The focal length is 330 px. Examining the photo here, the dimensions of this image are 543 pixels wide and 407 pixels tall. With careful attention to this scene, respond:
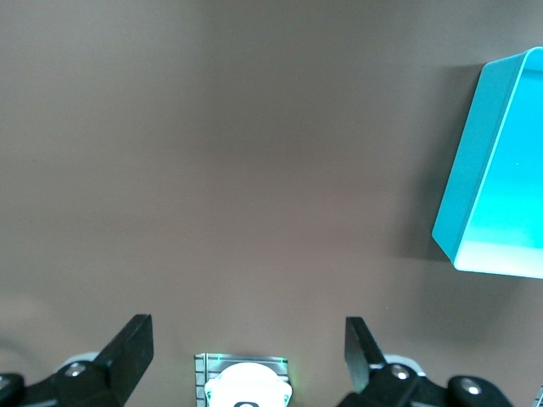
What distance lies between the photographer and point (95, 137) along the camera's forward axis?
54.0 cm

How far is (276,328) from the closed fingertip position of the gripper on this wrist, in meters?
0.541

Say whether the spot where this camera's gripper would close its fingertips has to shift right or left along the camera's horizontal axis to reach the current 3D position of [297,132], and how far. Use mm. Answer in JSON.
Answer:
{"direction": "right", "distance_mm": 50}

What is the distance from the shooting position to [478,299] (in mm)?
650

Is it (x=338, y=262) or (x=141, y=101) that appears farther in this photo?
(x=338, y=262)

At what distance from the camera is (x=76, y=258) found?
2.014ft

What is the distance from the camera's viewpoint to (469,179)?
49.6cm

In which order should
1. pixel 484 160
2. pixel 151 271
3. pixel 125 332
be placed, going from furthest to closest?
pixel 151 271 → pixel 484 160 → pixel 125 332

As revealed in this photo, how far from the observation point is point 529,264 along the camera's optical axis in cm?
55.2

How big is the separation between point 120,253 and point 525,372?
0.886m

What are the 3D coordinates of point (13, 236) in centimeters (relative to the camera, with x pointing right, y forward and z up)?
(-47.8, 59.8, -5.9)

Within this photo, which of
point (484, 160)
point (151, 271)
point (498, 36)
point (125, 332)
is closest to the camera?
point (125, 332)

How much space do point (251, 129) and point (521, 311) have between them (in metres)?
0.649

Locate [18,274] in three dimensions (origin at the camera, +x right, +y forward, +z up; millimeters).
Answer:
(-491, 625, -134)

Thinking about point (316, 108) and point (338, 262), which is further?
point (338, 262)

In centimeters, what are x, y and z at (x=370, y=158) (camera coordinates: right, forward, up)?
(16.3, 55.4, 7.9)

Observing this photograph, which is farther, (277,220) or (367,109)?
(277,220)

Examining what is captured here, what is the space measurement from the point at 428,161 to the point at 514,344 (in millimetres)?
462

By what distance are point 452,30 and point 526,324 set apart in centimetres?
59.7

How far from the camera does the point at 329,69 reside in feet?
1.662

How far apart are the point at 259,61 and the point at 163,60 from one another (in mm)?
147

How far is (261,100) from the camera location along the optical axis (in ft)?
1.711

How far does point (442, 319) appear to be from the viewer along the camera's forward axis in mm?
665

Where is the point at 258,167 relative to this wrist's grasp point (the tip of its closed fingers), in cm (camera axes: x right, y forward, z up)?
(-1.5, 39.4, 12.3)

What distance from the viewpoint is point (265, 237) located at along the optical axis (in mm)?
602

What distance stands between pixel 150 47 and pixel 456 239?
557mm

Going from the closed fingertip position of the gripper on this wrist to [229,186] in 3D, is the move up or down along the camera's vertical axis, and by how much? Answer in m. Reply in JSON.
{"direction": "up", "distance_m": 0.091}
